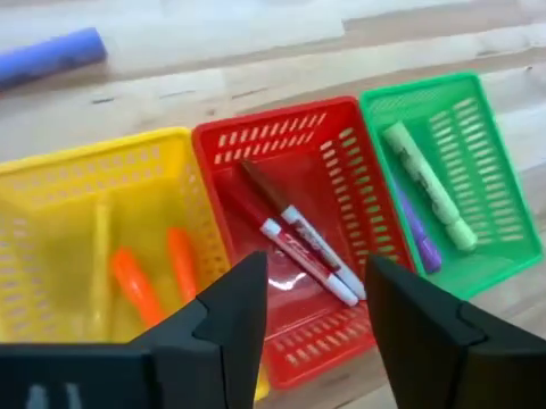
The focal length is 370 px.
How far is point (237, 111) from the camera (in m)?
0.28
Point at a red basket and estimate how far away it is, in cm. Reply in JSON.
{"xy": [298, 148], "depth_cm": 28.0}
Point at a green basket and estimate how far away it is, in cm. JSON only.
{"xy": [457, 170], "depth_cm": 31.0}
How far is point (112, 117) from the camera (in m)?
0.25
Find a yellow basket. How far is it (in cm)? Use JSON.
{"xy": [58, 227], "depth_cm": 22.3}
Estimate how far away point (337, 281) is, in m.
0.27
